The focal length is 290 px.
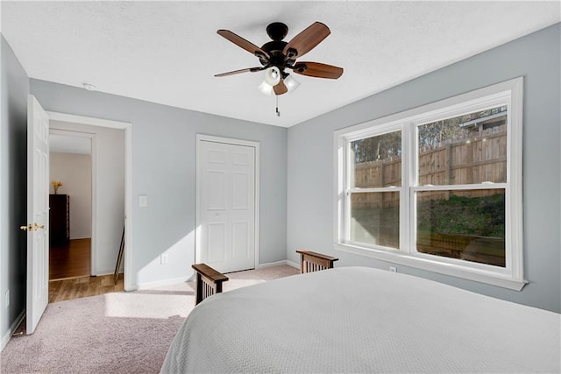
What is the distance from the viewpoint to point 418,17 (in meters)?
1.95

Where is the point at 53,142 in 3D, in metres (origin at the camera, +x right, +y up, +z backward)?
(-4.81, 0.95, -6.08)

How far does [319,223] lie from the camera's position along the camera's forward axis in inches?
167

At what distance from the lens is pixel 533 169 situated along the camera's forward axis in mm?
2107

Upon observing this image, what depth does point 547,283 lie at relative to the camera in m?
2.04

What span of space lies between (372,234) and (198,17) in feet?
9.62

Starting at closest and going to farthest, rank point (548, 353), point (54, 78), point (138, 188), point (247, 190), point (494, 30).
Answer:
point (548, 353), point (494, 30), point (54, 78), point (138, 188), point (247, 190)

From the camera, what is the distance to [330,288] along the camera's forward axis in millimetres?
1639

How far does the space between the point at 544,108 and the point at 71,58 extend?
382 centimetres

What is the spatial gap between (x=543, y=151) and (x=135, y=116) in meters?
4.06

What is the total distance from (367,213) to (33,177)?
3.46 meters

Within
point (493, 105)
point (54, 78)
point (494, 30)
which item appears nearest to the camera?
point (494, 30)

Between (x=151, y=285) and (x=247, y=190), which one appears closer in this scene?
(x=151, y=285)

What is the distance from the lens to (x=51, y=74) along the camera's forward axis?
9.53 feet

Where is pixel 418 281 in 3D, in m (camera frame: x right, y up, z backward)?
(0.85, -0.59, -1.78)

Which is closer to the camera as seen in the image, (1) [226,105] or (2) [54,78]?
(2) [54,78]

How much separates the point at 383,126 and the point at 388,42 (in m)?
1.22

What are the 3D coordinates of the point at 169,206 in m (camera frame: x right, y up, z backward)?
(-1.49, -0.26, -3.85)

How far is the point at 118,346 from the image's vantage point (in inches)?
88.9

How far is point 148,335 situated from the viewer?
243 cm

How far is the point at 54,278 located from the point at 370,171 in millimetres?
4584

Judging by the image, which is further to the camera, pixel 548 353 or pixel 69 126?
pixel 69 126

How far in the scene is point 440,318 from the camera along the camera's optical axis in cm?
125
